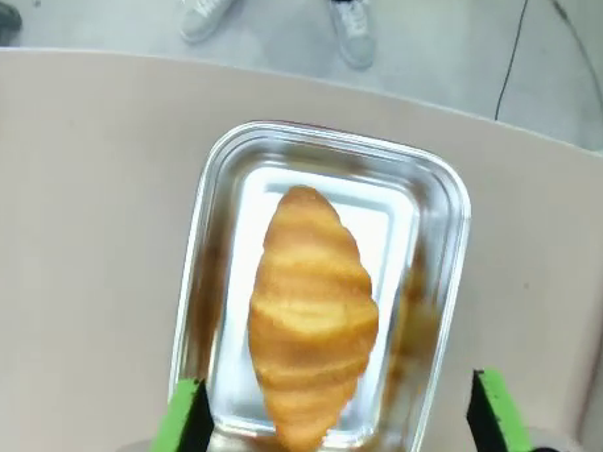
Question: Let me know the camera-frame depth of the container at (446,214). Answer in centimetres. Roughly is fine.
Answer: Approx. 23 cm

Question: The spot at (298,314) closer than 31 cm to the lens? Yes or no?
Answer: Yes

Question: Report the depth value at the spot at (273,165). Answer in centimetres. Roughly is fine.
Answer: Approx. 26 cm

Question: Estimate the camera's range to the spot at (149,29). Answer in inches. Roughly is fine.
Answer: Approx. 46 in

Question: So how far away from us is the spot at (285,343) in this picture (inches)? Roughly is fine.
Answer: Approx. 9 in

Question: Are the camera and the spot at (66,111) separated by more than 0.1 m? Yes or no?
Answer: Yes

